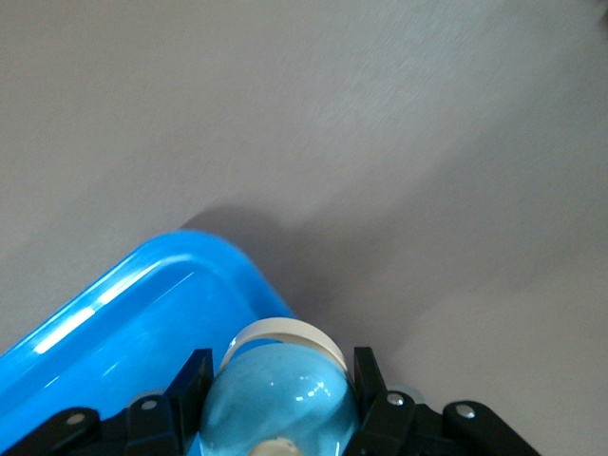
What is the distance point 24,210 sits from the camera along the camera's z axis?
0.19 meters

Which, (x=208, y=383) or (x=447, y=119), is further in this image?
(x=447, y=119)

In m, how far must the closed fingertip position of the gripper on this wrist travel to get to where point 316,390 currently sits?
0.04

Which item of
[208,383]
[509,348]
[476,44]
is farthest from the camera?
[509,348]

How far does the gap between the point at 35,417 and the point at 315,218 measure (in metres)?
0.18

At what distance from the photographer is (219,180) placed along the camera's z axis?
18.6 centimetres

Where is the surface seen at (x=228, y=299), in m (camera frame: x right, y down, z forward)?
(-0.040, 0.036, 0.191)

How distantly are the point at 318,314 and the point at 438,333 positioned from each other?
0.215ft

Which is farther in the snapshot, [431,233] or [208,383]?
[431,233]

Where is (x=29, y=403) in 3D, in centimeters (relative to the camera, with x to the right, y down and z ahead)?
(-14.8, 9.3, 19.5)

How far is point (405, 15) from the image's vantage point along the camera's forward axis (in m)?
0.17

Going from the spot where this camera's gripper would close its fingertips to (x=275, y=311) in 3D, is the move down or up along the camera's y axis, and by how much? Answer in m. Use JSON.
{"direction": "up", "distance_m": 0.023}

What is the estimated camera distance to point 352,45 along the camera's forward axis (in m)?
0.18

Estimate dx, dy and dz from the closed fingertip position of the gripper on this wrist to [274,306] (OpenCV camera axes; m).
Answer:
(-0.004, -0.025, 0.002)

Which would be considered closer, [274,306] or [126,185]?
[274,306]

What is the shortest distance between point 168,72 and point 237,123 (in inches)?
1.63

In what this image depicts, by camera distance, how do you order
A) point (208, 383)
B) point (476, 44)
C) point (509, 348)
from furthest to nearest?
point (509, 348), point (476, 44), point (208, 383)

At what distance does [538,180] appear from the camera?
185mm

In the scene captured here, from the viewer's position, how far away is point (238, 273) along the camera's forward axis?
0.537 ft

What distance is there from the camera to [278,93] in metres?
0.18

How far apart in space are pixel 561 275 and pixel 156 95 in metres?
0.23

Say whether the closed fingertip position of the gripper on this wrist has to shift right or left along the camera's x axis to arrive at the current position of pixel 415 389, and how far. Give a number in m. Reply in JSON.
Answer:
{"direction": "right", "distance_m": 0.071}

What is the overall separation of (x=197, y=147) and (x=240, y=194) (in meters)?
0.03

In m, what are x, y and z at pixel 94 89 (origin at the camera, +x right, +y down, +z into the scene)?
(-0.105, -0.069, 0.180)

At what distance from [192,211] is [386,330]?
0.12m

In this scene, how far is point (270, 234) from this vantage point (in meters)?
0.19

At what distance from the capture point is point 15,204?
0.19 metres
